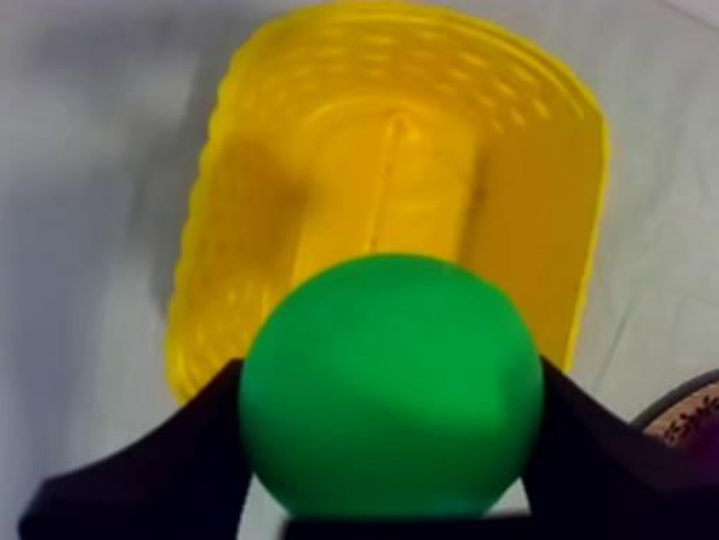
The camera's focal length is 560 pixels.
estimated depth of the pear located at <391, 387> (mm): 103
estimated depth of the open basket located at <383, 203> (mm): 353
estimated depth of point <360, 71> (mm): 297
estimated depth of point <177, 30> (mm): 338
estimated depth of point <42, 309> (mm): 344
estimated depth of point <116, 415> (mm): 353
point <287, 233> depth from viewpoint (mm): 344
